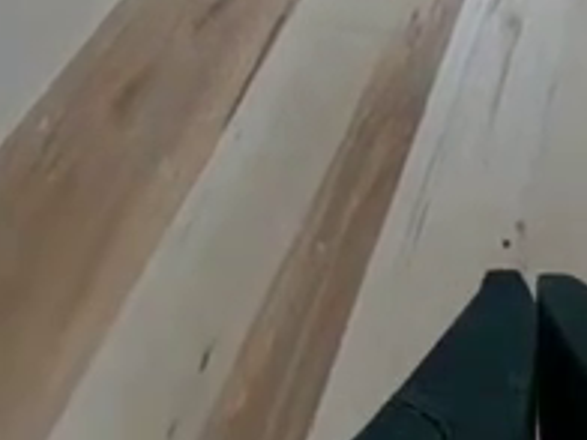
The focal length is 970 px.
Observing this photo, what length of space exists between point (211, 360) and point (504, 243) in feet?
0.234

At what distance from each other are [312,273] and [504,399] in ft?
0.463

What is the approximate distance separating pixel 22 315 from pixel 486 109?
123 millimetres

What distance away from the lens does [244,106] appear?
24.8 cm

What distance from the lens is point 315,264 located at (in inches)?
8.47

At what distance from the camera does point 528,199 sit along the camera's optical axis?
0.756ft

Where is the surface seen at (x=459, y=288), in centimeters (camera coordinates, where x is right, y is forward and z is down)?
(3.7, 21.2, 1.5)

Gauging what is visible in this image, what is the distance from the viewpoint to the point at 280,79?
0.835 ft

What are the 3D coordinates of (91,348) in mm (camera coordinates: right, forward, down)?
(-38, 200, 25)

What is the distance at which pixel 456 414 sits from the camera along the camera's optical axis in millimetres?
71

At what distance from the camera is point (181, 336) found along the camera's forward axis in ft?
0.662

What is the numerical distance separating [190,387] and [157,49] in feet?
0.335

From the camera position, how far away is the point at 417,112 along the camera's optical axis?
0.818 feet

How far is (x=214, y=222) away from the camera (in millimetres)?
222

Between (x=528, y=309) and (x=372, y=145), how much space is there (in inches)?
5.92

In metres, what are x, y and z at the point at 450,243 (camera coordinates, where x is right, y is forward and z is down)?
(0.036, 0.220, 0.005)

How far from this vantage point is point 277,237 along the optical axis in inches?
8.66
